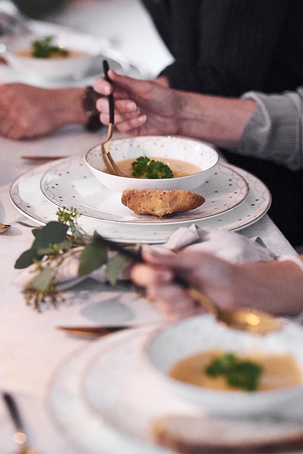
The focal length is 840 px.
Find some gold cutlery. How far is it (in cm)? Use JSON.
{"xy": [223, 316], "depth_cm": 71.0}
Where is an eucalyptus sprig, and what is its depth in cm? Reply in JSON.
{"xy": [58, 251], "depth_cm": 82.5}
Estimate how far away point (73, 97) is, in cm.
136.8
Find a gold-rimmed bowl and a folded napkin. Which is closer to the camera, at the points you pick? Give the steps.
Gold-rimmed bowl: pixel (160, 152), depth ≈ 111.5 cm
Folded napkin: pixel (177, 241), depth ≈ 83.8 cm
Compare the depths: 83.8 < 111.5
Closer: folded napkin
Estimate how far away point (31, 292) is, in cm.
80.2
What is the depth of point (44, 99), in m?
1.356
